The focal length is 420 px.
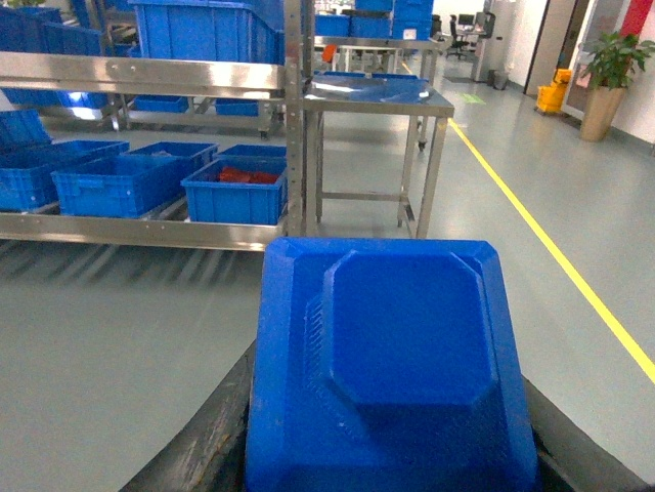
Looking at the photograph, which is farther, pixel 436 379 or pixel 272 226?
pixel 272 226

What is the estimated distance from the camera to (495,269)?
7.5 centimetres

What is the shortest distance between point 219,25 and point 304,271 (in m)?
1.353

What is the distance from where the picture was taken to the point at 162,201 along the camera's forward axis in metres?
1.737

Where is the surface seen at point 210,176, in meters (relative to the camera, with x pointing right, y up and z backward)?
(-0.535, 0.339, -1.754)

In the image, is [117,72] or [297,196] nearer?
[117,72]

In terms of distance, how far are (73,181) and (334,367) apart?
1.775 meters

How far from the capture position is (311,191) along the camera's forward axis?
1.673 m

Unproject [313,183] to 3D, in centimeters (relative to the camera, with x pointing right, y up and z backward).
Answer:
(-9.2, 29.1, -165.9)

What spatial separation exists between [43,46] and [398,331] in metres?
2.131

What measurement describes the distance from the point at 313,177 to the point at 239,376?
1.605 meters

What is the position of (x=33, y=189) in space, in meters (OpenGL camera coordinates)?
(-1.154, 0.258, -1.567)

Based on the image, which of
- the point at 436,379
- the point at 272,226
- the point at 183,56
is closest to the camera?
the point at 436,379

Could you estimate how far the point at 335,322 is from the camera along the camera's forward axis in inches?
2.55

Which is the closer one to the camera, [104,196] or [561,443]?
[561,443]

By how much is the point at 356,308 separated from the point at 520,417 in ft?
0.104

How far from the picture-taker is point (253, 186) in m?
1.480

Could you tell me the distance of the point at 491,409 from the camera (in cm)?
6.5

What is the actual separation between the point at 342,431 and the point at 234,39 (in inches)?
53.56

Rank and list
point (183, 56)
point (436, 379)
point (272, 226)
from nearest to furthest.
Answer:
point (436, 379), point (183, 56), point (272, 226)

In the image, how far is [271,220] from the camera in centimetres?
154.7

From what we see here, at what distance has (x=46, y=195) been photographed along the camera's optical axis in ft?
5.352

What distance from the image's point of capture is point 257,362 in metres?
0.068
